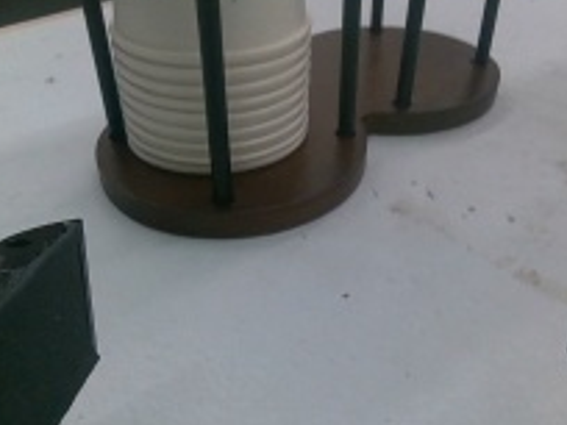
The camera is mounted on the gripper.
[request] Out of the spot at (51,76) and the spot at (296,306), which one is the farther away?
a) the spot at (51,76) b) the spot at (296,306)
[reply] a) the spot at (51,76)
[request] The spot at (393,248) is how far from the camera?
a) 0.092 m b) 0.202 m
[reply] b) 0.202 m
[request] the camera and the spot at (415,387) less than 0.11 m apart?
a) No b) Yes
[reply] a) No
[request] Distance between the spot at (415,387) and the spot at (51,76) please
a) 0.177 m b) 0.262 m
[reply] b) 0.262 m
